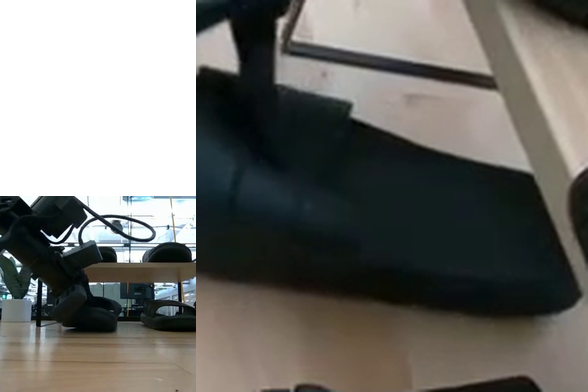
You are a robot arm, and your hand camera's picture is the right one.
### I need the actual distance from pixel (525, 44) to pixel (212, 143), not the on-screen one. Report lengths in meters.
Around 0.123m.

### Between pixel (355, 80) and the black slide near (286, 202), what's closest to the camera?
The black slide near (286, 202).

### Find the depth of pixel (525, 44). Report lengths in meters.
Around 0.260m.

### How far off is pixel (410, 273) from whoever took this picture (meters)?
Around 0.349m.

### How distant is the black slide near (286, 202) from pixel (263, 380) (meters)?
Around 0.072m.

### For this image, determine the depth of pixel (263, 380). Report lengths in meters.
Around 0.323m.

